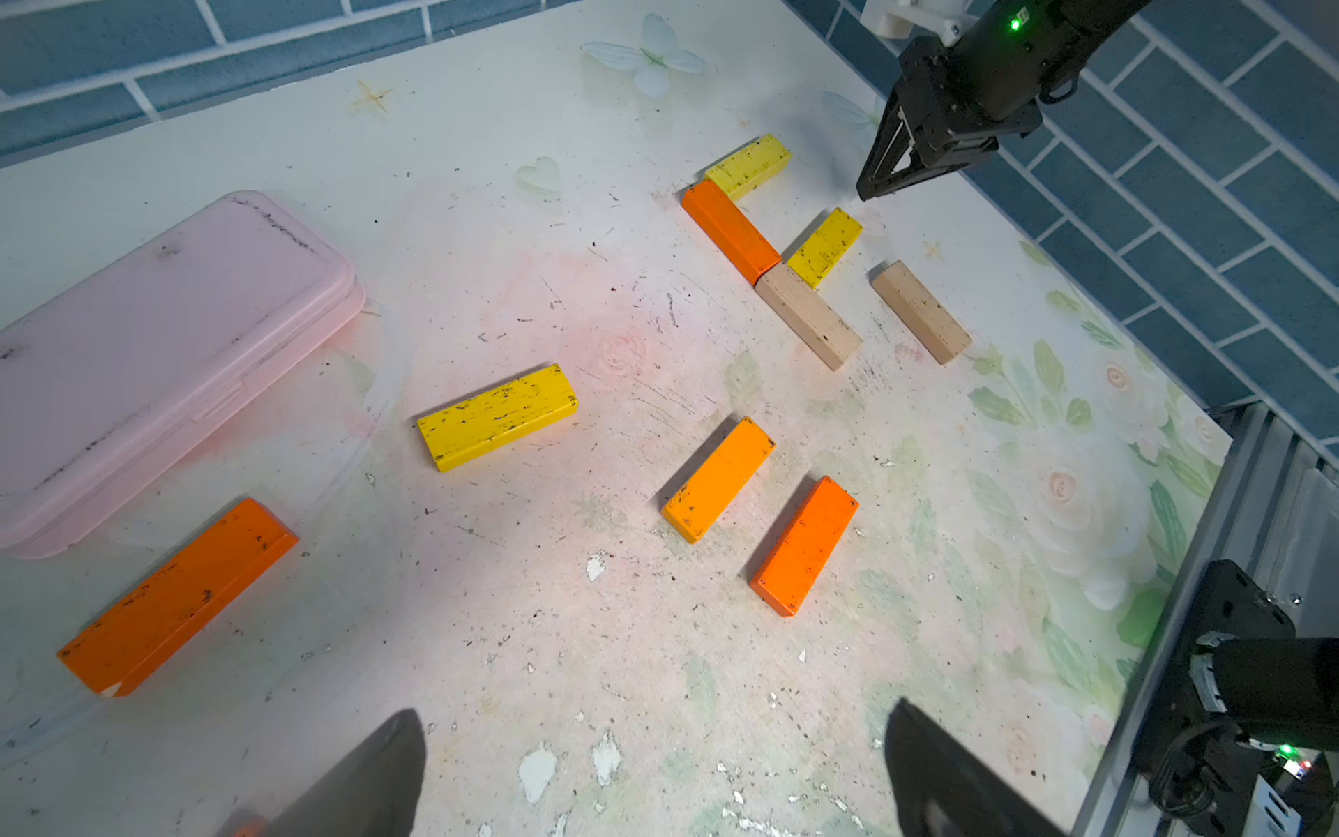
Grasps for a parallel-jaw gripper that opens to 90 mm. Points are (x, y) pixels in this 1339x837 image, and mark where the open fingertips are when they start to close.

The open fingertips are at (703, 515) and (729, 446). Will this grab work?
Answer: No

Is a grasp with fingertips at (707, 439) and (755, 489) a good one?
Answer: Yes

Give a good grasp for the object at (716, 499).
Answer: [[690, 452], [745, 508]]

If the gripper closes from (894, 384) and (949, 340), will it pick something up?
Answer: No

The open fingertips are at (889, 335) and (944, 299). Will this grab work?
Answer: Yes

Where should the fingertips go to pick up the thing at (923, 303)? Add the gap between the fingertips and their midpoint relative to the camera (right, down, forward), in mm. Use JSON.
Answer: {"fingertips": [[888, 334], [943, 296]], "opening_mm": 79, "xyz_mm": [222, -103, 398]}

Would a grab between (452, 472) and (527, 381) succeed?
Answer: No

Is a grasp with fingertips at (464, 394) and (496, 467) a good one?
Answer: Yes

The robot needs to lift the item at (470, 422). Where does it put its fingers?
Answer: [[486, 382], [521, 459]]

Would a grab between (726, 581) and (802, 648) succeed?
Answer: No

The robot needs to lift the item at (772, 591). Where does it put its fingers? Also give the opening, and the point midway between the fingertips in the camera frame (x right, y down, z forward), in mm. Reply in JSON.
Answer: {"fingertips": [[771, 515], [831, 573]], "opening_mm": 52, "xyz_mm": [94, 60, 305]}

